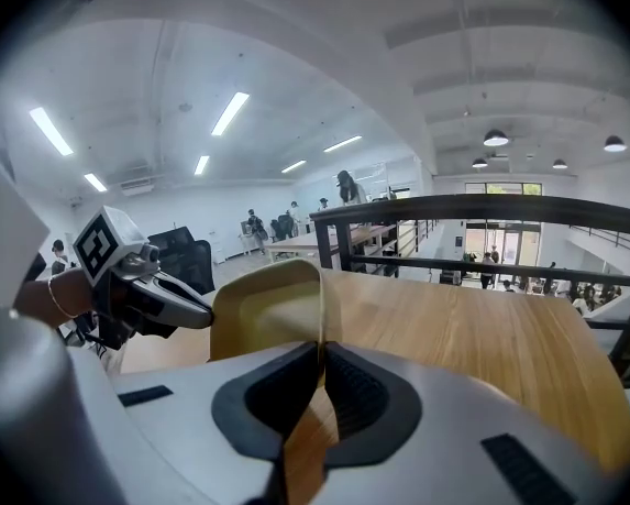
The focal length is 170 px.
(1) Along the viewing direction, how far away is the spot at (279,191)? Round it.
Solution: Estimated at 6.14 meters.
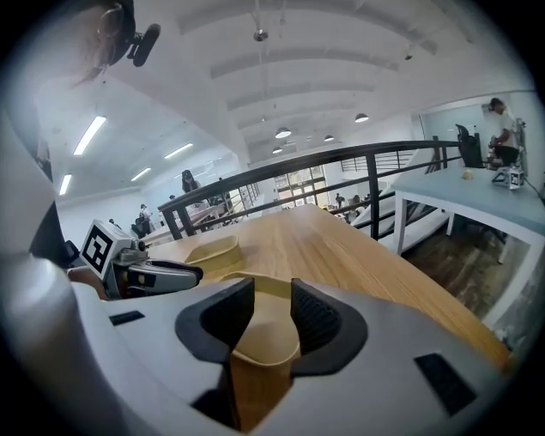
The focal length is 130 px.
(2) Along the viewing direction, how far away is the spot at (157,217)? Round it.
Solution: Estimated at 4.25 meters.
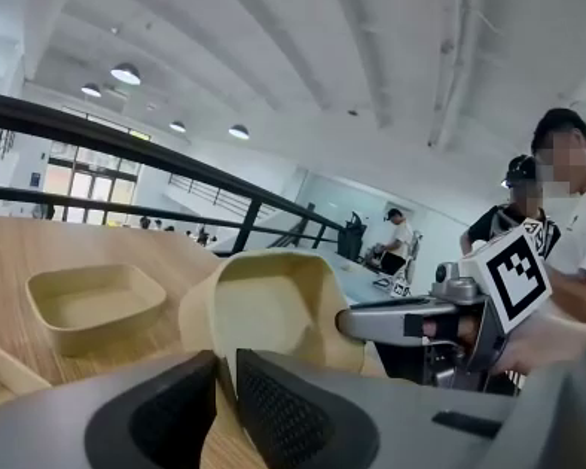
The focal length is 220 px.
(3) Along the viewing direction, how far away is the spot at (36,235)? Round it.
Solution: Estimated at 0.25 meters.
